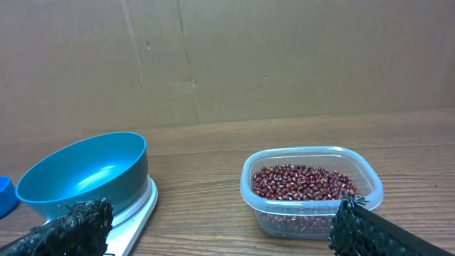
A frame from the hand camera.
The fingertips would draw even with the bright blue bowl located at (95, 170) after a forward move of 257 millimeters.
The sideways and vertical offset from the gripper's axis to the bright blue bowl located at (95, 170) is 227 millimeters to the left and 163 millimeters down.
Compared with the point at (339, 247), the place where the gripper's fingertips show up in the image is higher.
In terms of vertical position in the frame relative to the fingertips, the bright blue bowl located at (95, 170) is further up.
